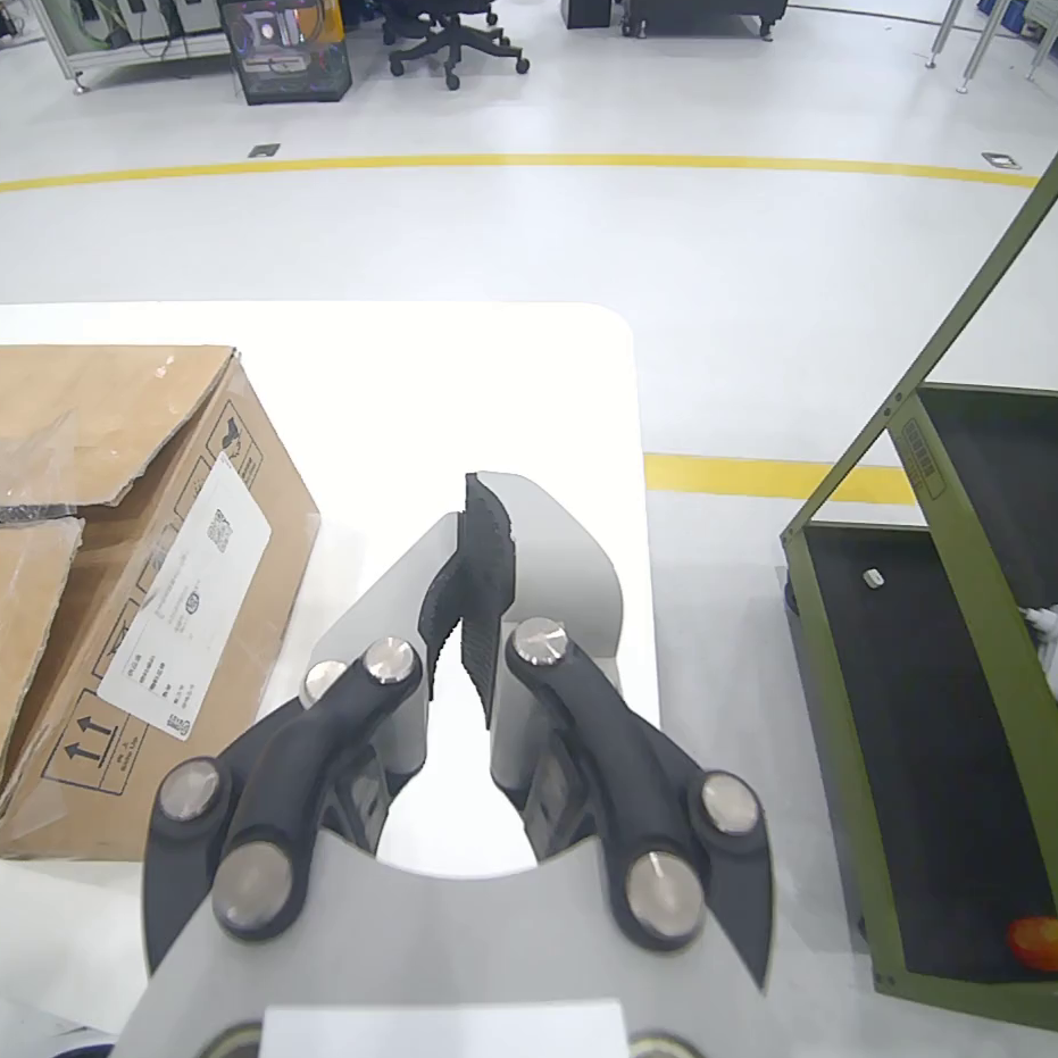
- Tell me how long the label seen at column 166, row 660 is, end to end. Use centimeters. No need to be exact.
- close to 13 cm
- Estimate how far from the lens the label seen at column 166, row 660 is. Use centimeters. No need to be exact.
- About 26 cm.
